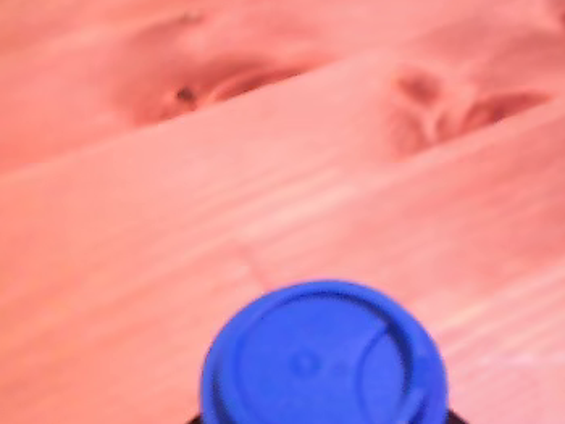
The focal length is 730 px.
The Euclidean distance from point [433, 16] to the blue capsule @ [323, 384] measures 17.3 cm.
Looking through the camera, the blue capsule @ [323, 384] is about 10.1 cm away.
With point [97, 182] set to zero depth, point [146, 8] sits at 5.5 cm.
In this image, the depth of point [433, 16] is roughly 24.3 cm.
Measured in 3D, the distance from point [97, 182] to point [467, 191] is 9.7 cm.
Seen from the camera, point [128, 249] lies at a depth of 17.8 cm.
